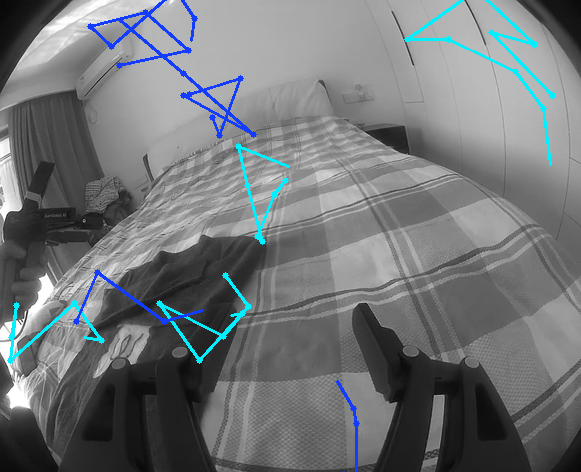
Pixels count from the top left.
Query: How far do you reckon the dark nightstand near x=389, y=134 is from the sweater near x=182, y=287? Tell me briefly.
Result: Estimated: 151.5 cm.
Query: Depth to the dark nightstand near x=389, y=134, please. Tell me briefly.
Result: 127.2 cm or so.
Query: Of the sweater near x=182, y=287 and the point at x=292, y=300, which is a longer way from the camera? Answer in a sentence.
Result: It's the sweater near x=182, y=287.
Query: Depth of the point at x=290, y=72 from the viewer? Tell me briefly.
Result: Estimated at 134.7 cm.
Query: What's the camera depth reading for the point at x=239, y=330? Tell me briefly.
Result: Approximately 22.4 cm.
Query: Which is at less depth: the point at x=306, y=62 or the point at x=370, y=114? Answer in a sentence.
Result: It looks like the point at x=306, y=62 is nearer.
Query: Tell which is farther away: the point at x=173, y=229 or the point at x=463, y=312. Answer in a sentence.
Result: It would be the point at x=173, y=229.
